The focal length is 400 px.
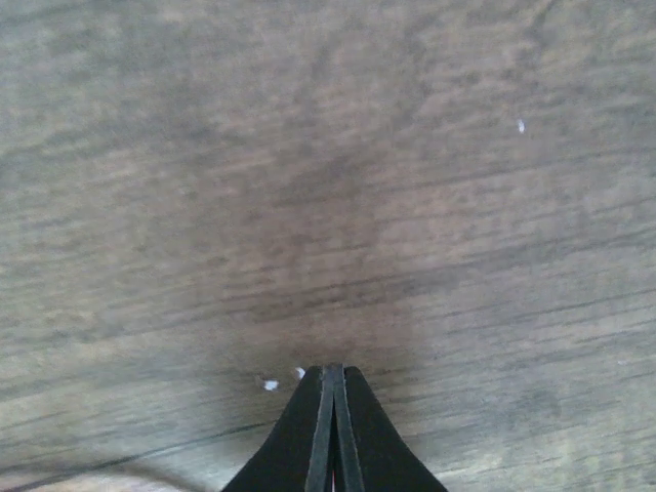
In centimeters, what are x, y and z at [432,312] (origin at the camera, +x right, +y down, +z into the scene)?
(2.6, 1.6, 9.9)

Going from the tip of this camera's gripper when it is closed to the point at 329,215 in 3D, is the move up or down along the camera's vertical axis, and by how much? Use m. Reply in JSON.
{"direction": "up", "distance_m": 0.042}

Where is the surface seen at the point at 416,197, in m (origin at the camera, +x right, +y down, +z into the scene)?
(0.022, -0.012, 0.099)

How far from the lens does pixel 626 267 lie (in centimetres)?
10.0

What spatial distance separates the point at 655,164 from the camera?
9.9 cm

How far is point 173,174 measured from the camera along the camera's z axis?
0.322 feet

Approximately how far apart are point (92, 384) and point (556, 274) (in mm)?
119

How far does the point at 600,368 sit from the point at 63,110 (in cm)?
14.9

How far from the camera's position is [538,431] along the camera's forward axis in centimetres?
10.0

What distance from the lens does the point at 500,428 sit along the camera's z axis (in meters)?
0.100

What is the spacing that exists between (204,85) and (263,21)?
2.2 cm

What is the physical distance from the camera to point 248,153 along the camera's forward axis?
0.322 feet

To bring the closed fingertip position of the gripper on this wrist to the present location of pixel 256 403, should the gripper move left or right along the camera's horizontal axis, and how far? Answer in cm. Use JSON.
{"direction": "left", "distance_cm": 1.9}

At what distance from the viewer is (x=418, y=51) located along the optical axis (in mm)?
98

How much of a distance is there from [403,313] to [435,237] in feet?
0.067

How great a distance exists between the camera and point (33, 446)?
3.90 inches

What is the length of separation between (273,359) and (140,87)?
75 mm

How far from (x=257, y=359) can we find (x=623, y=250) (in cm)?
9.6

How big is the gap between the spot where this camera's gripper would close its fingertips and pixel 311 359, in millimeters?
9

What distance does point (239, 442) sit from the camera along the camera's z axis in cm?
9.9

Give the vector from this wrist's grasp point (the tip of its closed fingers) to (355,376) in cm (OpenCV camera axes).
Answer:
(0.5, -0.7, -1.1)

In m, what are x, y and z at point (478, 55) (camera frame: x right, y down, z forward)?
(0.038, -0.047, 0.098)
